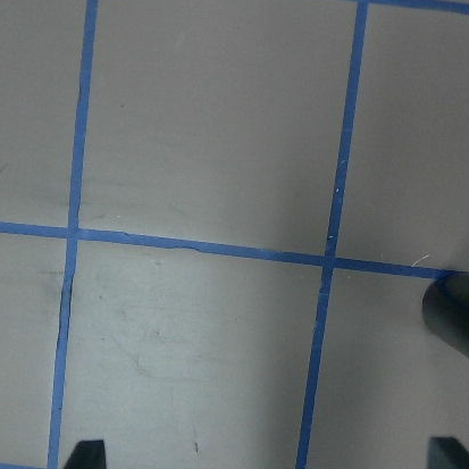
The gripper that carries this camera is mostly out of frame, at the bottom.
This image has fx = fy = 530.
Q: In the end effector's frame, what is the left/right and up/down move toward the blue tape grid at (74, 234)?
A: 15.1 centimetres left, 4.8 centimetres up
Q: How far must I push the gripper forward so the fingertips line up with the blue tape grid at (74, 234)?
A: 33.9 centimetres
